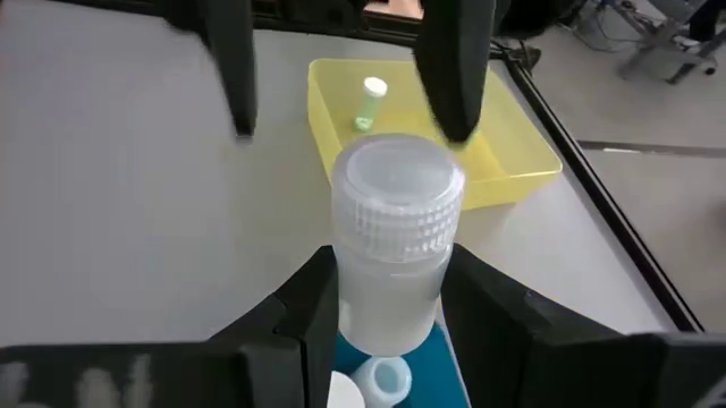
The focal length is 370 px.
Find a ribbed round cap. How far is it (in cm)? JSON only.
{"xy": [399, 177], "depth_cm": 8.4}
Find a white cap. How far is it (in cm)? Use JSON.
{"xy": [374, 84], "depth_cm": 40.9}
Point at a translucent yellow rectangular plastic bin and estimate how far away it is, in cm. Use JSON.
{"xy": [507, 158], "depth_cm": 45.6}
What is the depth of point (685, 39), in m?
2.71
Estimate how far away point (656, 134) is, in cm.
235.9
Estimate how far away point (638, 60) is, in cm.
270.3
